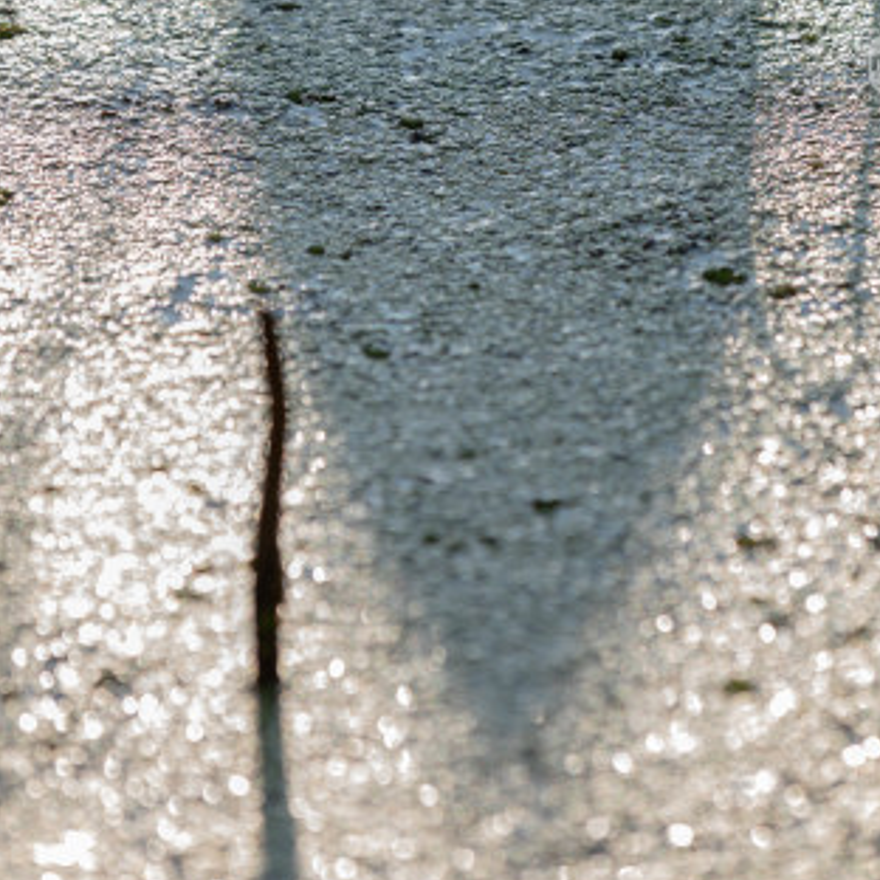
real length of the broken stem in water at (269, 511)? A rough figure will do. 5 inches or so.
